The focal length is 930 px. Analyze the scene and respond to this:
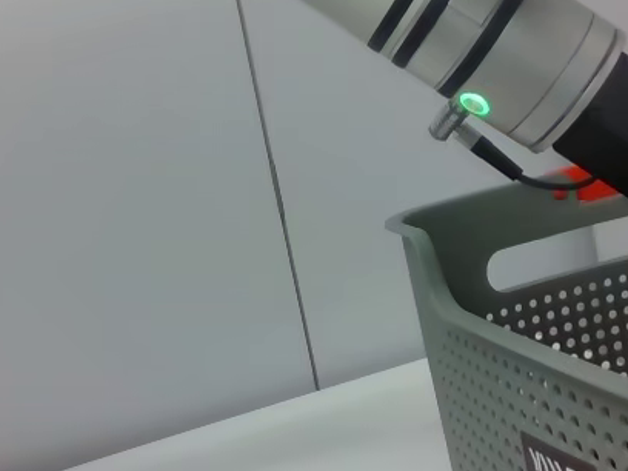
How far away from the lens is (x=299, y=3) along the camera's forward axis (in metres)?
0.809

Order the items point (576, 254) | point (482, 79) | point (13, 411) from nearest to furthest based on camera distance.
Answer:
1. point (482, 79)
2. point (13, 411)
3. point (576, 254)

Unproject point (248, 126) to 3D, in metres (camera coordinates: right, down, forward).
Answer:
(-0.057, -0.095, 0.814)

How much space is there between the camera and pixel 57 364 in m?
0.787

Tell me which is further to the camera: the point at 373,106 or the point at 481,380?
the point at 373,106

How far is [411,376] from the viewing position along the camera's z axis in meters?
0.835

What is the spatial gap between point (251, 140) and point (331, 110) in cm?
7.8

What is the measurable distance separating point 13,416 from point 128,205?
0.204 meters

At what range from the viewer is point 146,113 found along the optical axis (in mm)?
783

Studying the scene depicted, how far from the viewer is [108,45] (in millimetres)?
763

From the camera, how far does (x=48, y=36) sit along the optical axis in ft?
2.450

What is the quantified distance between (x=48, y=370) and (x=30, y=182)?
161 mm

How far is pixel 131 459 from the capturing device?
2.503ft

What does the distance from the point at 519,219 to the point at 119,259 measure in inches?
14.50

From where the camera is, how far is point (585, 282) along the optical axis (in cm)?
58.8

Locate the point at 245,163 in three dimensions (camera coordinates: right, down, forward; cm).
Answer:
(-6.0, -6.3, 81.8)

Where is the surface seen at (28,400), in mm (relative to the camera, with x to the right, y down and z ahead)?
(-243, 141, 781)

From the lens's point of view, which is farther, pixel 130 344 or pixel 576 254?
pixel 576 254

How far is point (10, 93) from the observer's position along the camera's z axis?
2.441 ft

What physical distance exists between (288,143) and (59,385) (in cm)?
29.0

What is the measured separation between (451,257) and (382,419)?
0.780ft

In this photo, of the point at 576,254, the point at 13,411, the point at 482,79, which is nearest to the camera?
the point at 482,79
